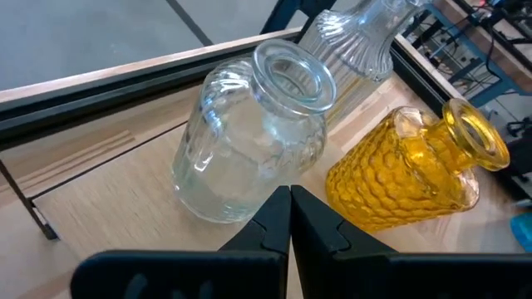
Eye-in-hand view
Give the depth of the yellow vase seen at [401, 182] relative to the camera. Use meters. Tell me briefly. From the lens, the yellow vase seen at [401, 182] is about 0.153 m away.
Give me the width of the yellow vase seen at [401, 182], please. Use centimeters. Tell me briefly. To fit around the yellow vase seen at [401, 182], the fingers should spread 7.1 cm.
